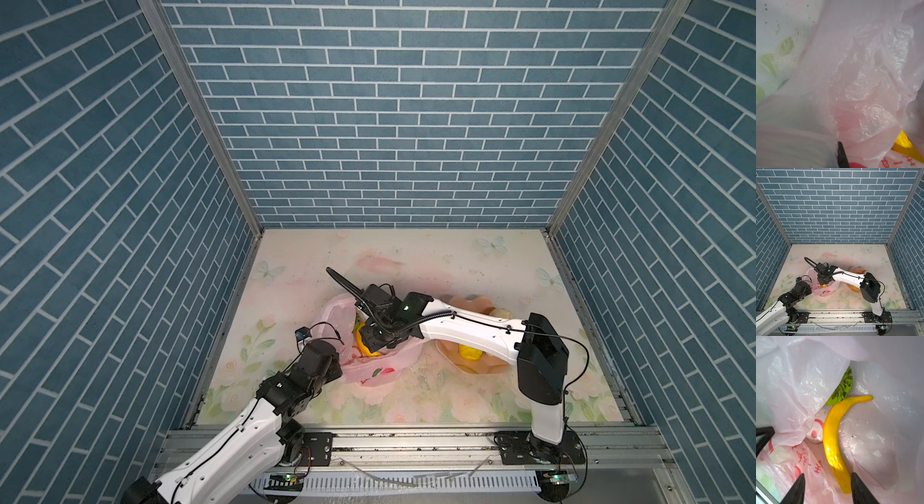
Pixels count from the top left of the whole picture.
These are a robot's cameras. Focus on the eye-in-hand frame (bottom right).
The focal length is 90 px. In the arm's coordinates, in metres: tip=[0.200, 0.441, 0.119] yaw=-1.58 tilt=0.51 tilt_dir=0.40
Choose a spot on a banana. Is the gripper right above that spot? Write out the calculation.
Banana: pixel (832, 441)
Where the gripper would land: (834, 452)
Offset right in the picture ≈ -0.005 m
Offset up in the picture ≈ 0.020 m
Picture right, in the arm's axes = (cos(yaw), sin(yaw)) = (cos(-1.58), sin(-1.58)) = (-0.009, -1.000)
Picture up, in the arm's axes = (-sin(yaw), cos(yaw)) = (1.000, -0.009)
Move = offset right × picture right + offset up × picture up = -0.005 × (-0.009, -1.000) + 0.020 × (1.000, -0.009) = (0.020, 0.005) m
New position = tip + move = (0.200, 0.441) + (0.020, 0.005) = (0.220, 0.446) m
Length of the move = √(0.020² + 0.005²) = 0.021 m
Lined up (within 0.02 m)? 0.021 ≥ 0.02, so no
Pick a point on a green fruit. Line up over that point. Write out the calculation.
Green fruit: pixel (844, 386)
Where the gripper would land: (834, 452)
Offset right in the picture ≈ 0.017 m
Offset up in the picture ≈ 0.110 m
Picture right, in the arm's axes = (cos(yaw), sin(yaw)) = (cos(-1.58), sin(-1.58)) = (-0.009, -1.000)
Picture up, in the arm's axes = (-sin(yaw), cos(yaw)) = (1.000, -0.009)
Move = offset right × picture right + offset up × picture up = 0.017 × (-0.009, -1.000) + 0.110 × (1.000, -0.009) = (0.110, -0.018) m
New position = tip + move = (0.200, 0.441) + (0.110, -0.018) = (0.310, 0.423) m
Length of the move = √(0.110² + (-0.018)²) = 0.111 m
Lined up before moving (within 0.02 m)? 0.111 ≥ 0.02, so no
